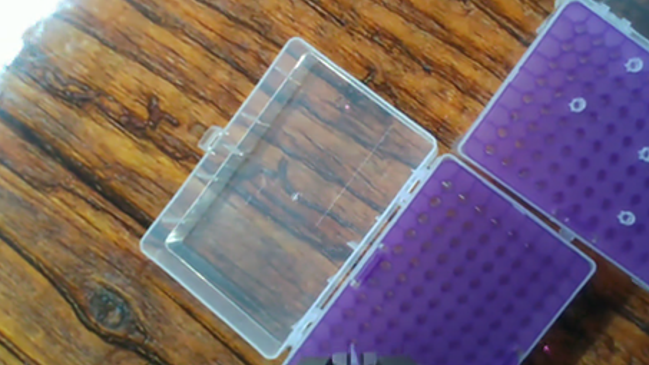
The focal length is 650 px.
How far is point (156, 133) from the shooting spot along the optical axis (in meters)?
0.332

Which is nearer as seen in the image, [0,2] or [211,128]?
[211,128]

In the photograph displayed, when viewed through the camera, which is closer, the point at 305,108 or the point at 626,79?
the point at 626,79

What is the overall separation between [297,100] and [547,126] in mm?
122

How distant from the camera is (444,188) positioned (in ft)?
0.903

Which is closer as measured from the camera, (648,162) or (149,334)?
(648,162)

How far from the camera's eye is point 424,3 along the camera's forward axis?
0.316 metres

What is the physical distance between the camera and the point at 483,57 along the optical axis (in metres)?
0.315

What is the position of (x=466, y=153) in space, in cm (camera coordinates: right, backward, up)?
(6.1, -27.3, 1.2)

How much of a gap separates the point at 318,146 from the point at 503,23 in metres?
0.109

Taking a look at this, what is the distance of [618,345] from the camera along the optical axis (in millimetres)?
315

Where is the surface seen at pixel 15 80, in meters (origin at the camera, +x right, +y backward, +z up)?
(-0.154, -0.337, 0.051)

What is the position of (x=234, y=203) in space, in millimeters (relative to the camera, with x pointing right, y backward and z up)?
(-45, -328, -11)

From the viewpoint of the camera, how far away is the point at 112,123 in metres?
0.334

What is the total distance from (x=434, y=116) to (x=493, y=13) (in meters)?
0.057

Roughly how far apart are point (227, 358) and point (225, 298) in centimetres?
3.3

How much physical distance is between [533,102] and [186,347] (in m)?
0.210

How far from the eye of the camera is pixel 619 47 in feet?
0.868

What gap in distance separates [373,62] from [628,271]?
0.499 ft

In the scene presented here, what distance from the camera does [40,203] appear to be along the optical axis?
341 millimetres

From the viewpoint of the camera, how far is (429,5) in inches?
12.43

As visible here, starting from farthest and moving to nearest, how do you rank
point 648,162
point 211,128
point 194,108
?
point 194,108, point 211,128, point 648,162

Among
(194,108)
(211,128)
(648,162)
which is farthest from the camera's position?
(194,108)
